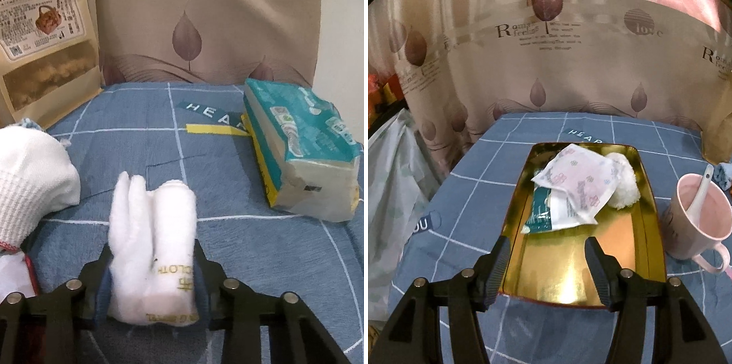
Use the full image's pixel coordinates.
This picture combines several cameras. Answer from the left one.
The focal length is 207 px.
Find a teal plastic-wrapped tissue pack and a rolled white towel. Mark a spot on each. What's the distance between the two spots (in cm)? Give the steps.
Teal plastic-wrapped tissue pack: at (312, 152), depth: about 11.5 cm
Rolled white towel: at (153, 249), depth: about 10.4 cm
Offset in the image plane: about 12.9 cm
Depth offset = 11.5 - 10.4 = 1.1 cm
Distance = sqrt(offset in the image plane^2 + depth offset^2) = sqrt(12.9^2 + 1.1^2) = 12.9 cm
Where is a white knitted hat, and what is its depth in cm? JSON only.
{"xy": [19, 179], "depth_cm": 11.0}
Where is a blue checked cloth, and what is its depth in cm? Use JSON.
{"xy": [288, 266], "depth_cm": 11.5}
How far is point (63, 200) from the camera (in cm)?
14.3
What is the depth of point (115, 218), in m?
0.112
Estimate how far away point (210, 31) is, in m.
0.262
